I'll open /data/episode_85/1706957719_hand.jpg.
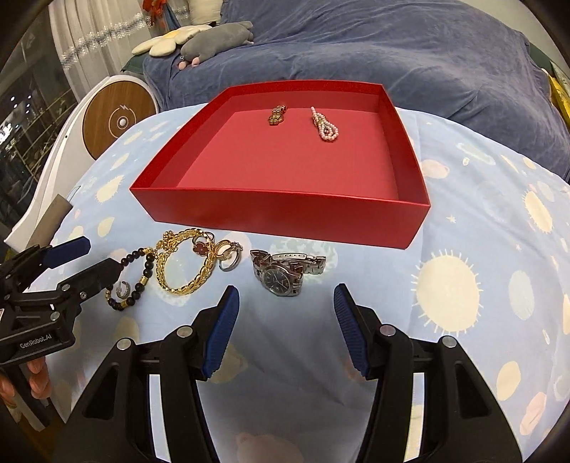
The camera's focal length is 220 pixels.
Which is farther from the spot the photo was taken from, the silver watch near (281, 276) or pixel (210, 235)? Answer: pixel (210, 235)
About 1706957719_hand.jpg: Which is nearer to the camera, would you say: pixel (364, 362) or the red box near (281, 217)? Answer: pixel (364, 362)
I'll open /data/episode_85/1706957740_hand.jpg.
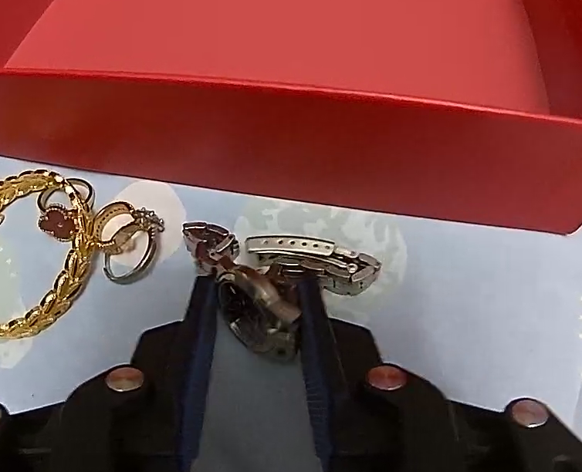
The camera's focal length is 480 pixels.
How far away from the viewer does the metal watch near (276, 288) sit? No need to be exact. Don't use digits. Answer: twelve centimetres
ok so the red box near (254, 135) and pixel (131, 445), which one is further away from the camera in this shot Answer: the red box near (254, 135)
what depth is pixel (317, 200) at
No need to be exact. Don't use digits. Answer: fourteen centimetres
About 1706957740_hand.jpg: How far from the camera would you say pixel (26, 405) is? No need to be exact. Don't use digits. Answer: twelve centimetres
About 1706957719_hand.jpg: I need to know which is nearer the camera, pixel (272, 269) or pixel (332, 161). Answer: pixel (272, 269)
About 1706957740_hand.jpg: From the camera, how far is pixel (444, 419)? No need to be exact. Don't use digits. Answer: seven centimetres
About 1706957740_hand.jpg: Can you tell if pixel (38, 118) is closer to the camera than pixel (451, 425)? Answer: no
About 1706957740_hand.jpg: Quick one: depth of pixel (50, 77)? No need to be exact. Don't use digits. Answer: eleven centimetres
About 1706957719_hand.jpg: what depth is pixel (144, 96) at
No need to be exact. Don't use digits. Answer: eighty centimetres
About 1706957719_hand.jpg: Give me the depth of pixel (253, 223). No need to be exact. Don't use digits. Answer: sixteen centimetres
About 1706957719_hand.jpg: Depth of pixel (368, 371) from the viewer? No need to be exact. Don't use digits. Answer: six centimetres
